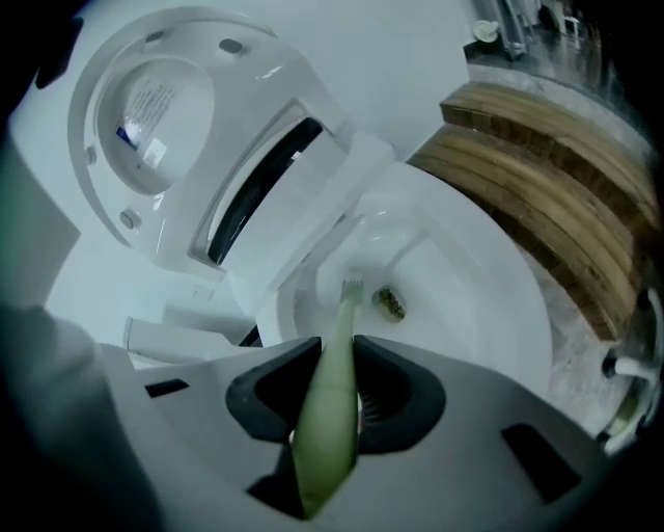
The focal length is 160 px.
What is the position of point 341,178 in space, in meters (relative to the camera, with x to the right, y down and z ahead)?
(0.009, -0.132, 0.230)

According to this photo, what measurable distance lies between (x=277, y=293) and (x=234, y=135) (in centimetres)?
26.5

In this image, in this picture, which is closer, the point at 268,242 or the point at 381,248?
the point at 268,242

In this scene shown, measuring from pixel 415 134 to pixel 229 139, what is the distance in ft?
2.306

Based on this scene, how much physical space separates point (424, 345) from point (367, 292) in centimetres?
18.5

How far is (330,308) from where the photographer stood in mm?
362

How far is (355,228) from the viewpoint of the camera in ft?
1.118

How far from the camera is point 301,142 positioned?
0.199 meters

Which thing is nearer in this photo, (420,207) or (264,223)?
(420,207)

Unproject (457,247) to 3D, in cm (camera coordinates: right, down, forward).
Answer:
(14.4, -1.7, 15.9)

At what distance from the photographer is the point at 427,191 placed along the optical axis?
18.1 cm

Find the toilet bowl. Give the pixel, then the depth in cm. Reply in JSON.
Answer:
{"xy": [476, 311], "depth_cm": 18.3}

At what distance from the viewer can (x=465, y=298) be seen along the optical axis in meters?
0.206

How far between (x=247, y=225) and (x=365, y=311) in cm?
32.9

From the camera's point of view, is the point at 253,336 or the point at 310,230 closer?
the point at 310,230

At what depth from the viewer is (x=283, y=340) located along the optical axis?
241mm

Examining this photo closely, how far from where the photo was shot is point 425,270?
0.281 m

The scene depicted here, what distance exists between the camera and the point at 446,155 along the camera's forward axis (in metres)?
0.474

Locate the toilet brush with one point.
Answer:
[328,416]
